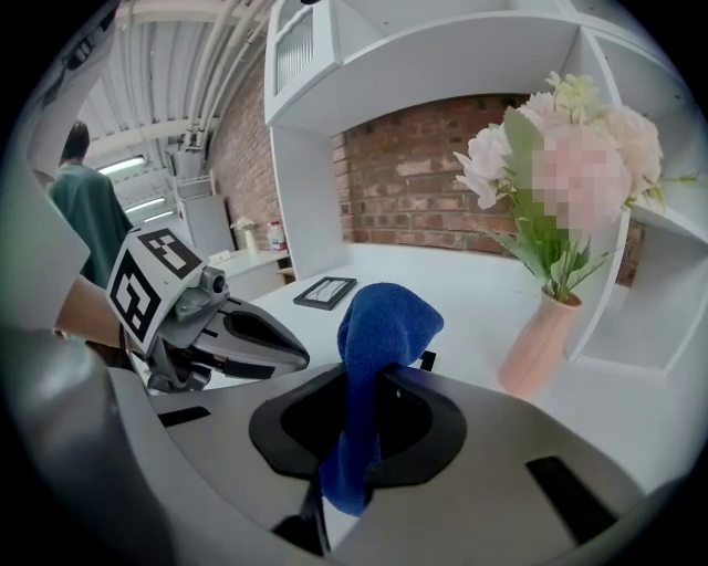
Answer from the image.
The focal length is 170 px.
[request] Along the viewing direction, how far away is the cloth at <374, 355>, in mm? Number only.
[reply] 92
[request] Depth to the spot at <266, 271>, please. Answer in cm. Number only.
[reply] 95.0
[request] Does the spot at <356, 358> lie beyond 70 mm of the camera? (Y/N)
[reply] Y
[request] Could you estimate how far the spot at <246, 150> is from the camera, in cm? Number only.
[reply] 104.4
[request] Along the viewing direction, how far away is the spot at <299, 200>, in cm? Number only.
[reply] 47.8
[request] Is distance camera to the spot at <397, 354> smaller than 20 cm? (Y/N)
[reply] Y
